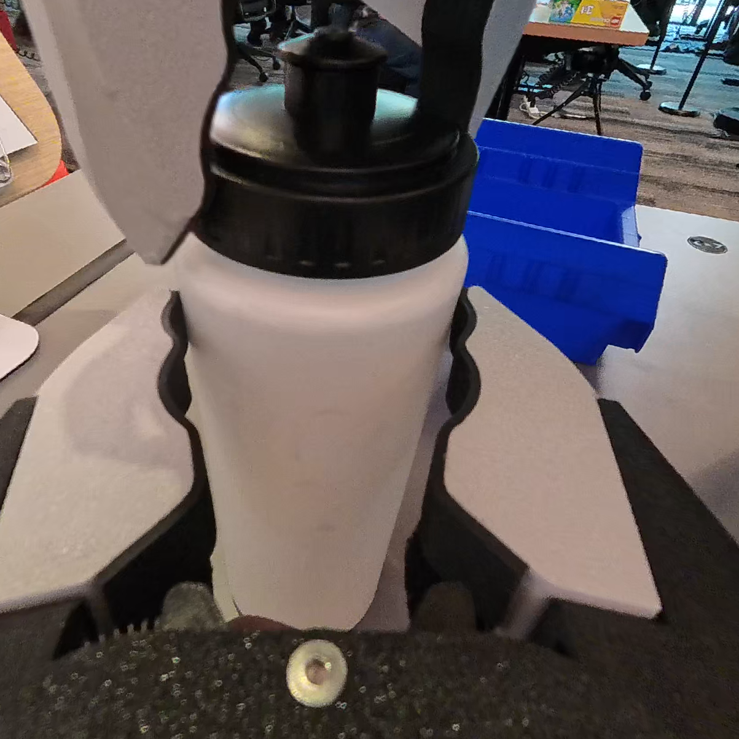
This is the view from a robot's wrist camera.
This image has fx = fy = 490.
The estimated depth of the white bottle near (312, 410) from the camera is 112 millimetres.
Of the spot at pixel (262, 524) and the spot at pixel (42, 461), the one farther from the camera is the spot at pixel (262, 524).
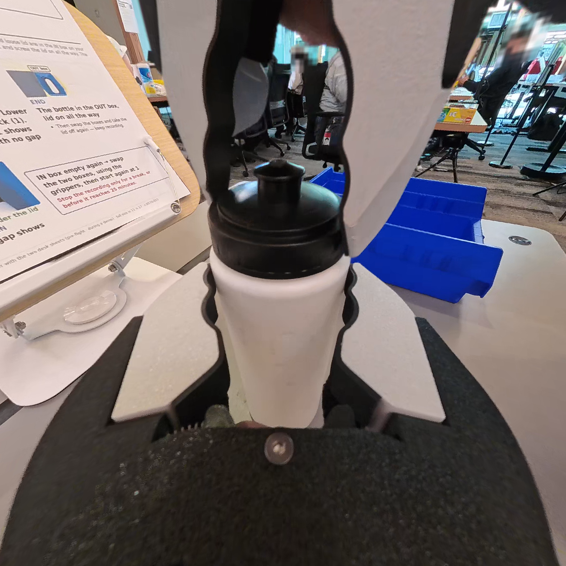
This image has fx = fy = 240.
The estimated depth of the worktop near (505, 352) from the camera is 279 millimetres.
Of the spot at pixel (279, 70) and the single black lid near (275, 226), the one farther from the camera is the spot at pixel (279, 70).
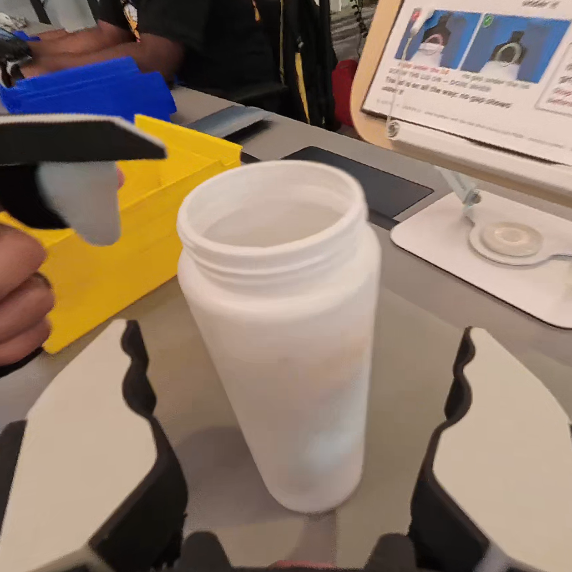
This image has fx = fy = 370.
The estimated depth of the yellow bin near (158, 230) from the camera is 393 millimetres.
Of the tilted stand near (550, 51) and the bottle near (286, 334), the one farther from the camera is the tilted stand.
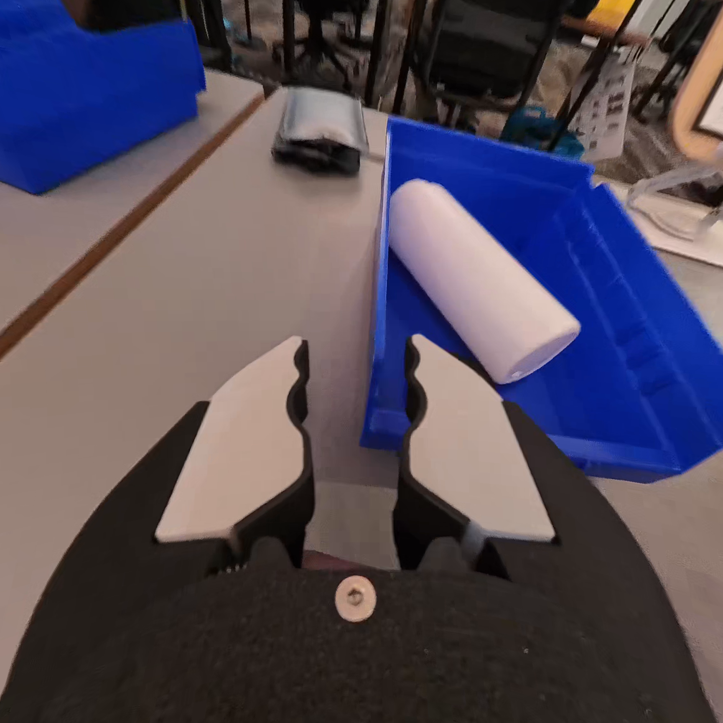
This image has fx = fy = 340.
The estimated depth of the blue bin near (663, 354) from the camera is 231 millimetres.
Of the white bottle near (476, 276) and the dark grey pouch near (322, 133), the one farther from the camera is the dark grey pouch.
